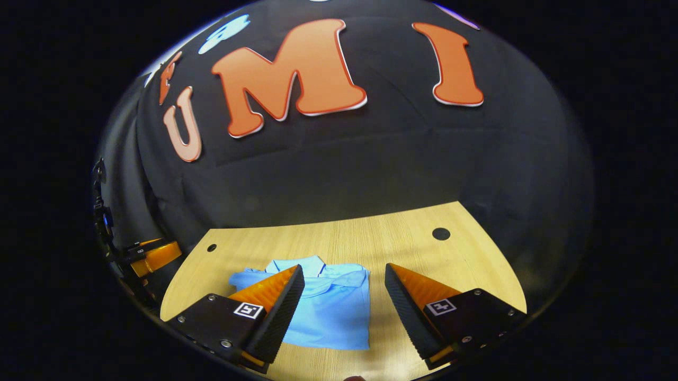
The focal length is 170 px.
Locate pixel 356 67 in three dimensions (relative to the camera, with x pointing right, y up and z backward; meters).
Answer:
(0.034, 0.299, -0.258)

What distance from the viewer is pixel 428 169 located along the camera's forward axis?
415mm

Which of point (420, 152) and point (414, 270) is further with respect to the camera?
point (420, 152)

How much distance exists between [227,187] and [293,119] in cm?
34.1

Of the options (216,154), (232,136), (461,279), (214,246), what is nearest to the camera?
(461,279)

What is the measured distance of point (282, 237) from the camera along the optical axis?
52.5 cm

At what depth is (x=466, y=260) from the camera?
292 mm

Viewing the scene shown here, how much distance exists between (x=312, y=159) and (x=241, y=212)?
367mm

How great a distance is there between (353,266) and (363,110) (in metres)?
0.40

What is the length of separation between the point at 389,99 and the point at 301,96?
0.19 meters

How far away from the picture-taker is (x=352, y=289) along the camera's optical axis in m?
0.31

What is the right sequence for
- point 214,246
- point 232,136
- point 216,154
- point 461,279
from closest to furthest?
1. point 461,279
2. point 232,136
3. point 216,154
4. point 214,246

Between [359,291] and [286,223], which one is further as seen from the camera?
[286,223]

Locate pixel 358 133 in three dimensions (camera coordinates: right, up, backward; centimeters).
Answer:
(4.2, 15.7, -36.1)

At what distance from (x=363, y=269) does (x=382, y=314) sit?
0.13 metres

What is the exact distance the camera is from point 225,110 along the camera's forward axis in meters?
0.31

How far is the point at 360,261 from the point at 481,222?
523 millimetres

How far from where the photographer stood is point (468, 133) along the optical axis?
1.076ft

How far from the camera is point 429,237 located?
0.40 meters

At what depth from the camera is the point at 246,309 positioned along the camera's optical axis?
0.205 ft

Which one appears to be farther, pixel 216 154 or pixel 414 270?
pixel 216 154

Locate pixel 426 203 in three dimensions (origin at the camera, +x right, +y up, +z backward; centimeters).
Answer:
(27.9, -3.3, -50.3)

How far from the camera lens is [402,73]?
0.26 meters
